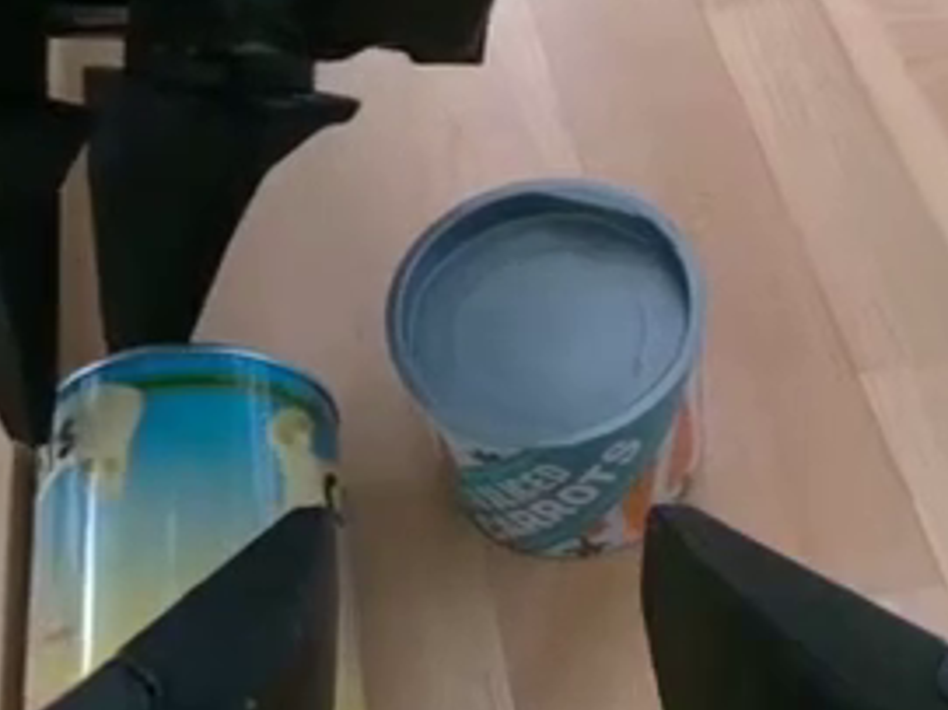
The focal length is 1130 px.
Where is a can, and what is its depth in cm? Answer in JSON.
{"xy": [550, 316], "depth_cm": 23.6}
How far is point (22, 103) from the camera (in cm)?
18.8
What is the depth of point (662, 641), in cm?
10.0
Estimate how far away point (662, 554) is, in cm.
10.0
